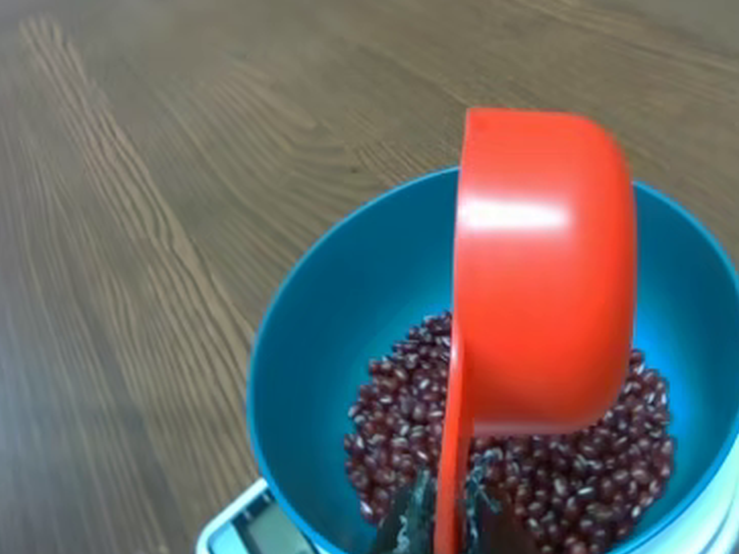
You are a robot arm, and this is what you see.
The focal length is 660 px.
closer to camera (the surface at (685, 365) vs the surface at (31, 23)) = surface at (685, 365)
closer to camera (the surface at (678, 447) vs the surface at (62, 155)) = surface at (678, 447)
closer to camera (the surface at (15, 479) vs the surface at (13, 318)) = surface at (15, 479)
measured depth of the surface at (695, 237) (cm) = 21.9
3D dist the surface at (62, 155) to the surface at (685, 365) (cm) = 52.6
